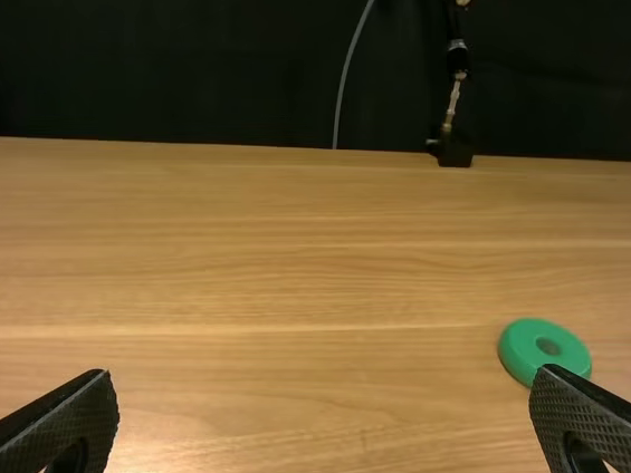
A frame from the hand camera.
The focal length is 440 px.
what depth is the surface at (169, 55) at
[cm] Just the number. 59.7
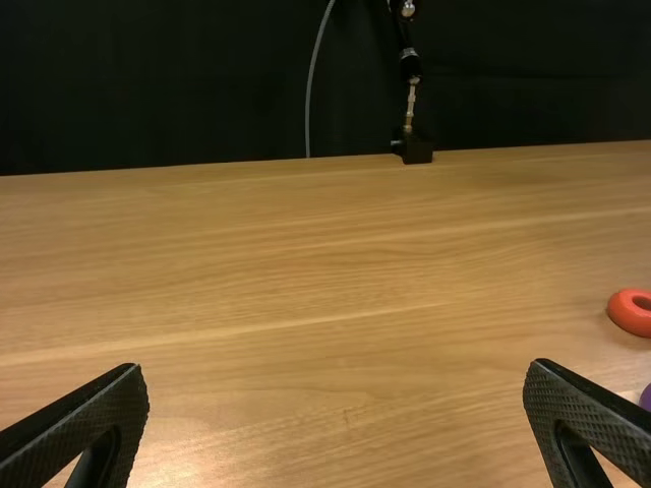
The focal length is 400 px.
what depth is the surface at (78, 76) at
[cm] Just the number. 55.7
